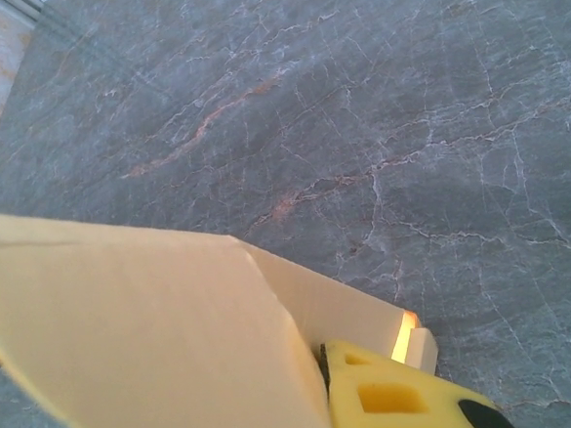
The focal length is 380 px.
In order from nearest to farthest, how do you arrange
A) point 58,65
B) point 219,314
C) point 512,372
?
point 219,314, point 512,372, point 58,65

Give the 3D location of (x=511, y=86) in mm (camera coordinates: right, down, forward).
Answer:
(113, -63, 184)

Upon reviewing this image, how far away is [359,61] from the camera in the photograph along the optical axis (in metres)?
0.241

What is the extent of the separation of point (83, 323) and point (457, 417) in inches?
2.15

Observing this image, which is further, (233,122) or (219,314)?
(233,122)

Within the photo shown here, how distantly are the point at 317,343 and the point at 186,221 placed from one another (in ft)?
0.720

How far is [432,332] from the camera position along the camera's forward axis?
0.567 ft

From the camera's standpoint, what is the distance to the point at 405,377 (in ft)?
0.230

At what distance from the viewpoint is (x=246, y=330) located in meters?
0.061

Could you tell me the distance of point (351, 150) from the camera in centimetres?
22.5

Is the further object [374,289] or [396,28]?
[396,28]

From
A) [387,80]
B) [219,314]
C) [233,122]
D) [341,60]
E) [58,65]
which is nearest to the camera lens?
[219,314]

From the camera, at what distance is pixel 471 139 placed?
0.188m

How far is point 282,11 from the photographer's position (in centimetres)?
29.6

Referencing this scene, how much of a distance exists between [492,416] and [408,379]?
0.050 feet

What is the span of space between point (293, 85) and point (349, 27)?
5.3cm

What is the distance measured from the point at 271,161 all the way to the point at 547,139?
0.512 ft

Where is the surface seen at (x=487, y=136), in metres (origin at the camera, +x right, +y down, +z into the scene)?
(0.100, -0.038, 0.184)

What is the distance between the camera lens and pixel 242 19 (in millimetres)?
321

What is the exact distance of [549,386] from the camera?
0.472 ft

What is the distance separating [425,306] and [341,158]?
3.81 inches

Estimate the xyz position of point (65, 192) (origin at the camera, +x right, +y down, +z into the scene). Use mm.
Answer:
(-228, -23, 402)
